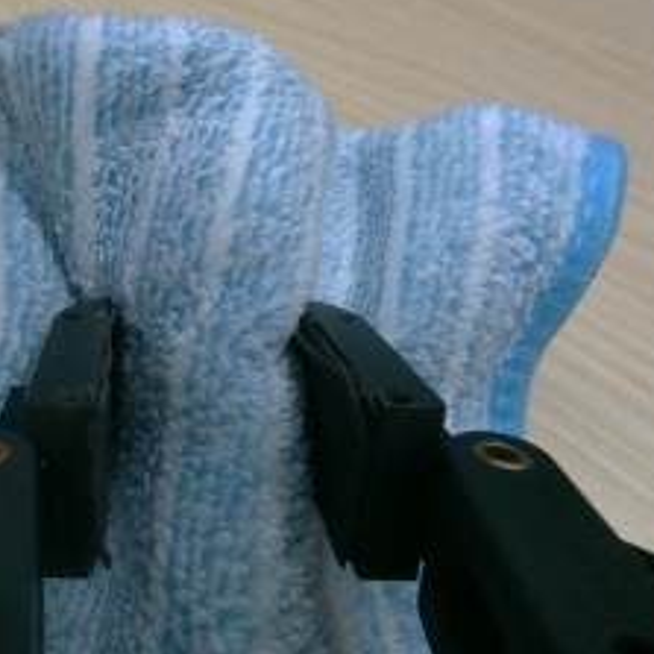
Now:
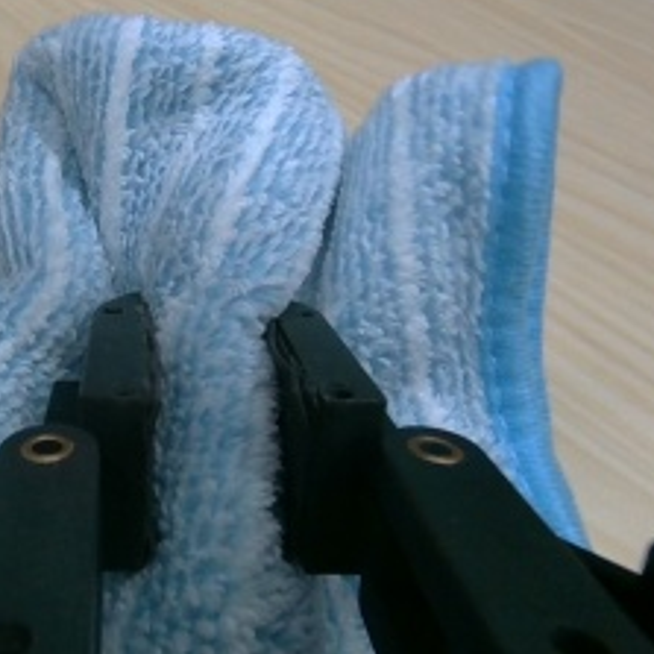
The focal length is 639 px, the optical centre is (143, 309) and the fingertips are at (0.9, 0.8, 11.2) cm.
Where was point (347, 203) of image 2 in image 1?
[379, 312]
